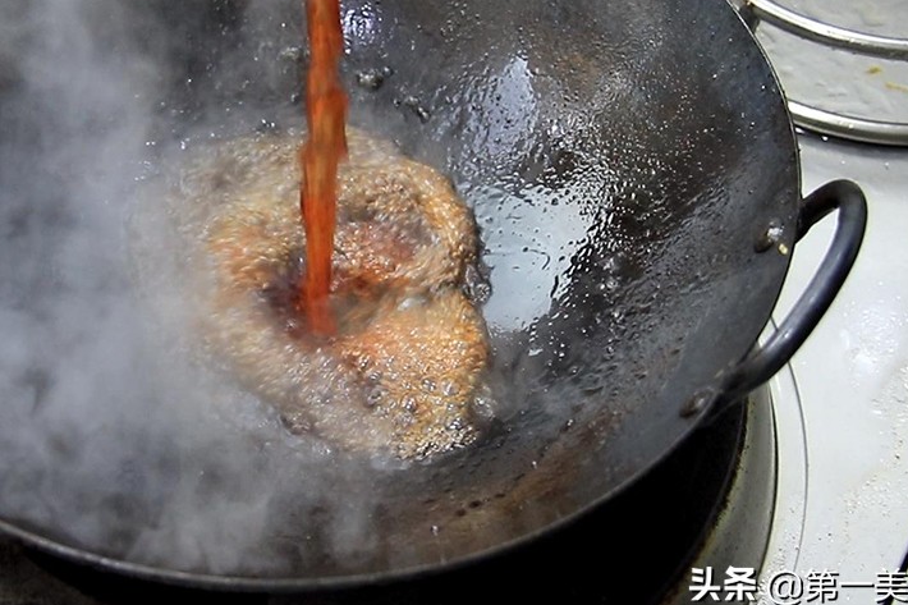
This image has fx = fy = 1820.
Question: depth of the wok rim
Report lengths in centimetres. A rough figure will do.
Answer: 60 centimeters

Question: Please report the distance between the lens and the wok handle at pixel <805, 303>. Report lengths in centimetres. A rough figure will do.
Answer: 62 centimeters

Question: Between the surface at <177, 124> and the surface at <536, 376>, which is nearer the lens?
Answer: the surface at <536, 376>

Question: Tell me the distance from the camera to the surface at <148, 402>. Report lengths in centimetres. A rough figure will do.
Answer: 78 centimeters

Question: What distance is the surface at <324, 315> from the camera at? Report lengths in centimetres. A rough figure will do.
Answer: 83 centimeters

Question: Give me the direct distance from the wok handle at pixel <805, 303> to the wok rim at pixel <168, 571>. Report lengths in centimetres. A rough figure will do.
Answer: 23 centimeters

